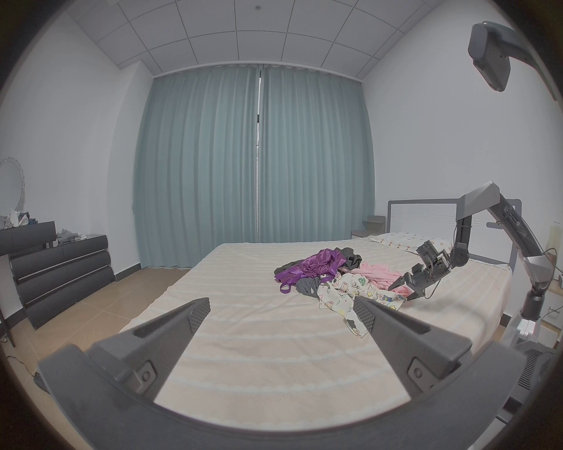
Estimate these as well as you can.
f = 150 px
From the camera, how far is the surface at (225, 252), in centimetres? 116.4 cm
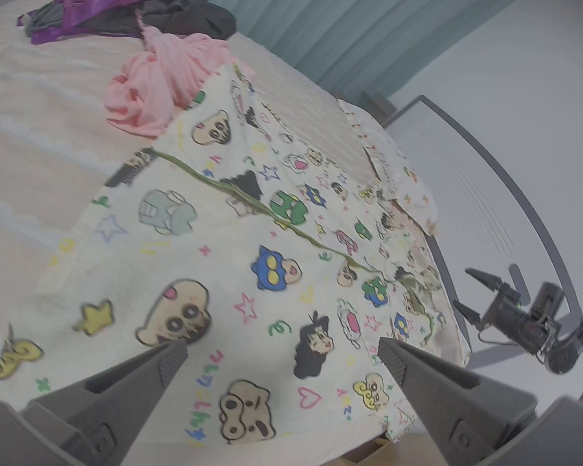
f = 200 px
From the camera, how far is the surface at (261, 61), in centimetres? 59.1 cm
